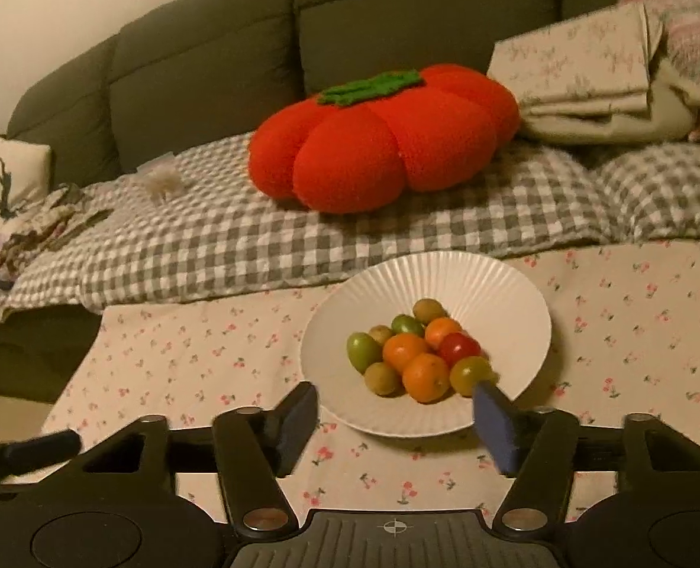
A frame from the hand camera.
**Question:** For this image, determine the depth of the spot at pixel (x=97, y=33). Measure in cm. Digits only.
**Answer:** 112.4

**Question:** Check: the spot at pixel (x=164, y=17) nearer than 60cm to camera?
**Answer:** No

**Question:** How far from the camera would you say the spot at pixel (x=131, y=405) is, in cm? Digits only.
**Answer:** 44.1

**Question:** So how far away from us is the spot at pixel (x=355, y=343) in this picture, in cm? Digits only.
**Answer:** 36.9

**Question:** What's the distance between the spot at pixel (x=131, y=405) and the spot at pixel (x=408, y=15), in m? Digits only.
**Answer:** 0.871

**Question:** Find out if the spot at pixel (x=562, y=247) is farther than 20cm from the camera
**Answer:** Yes

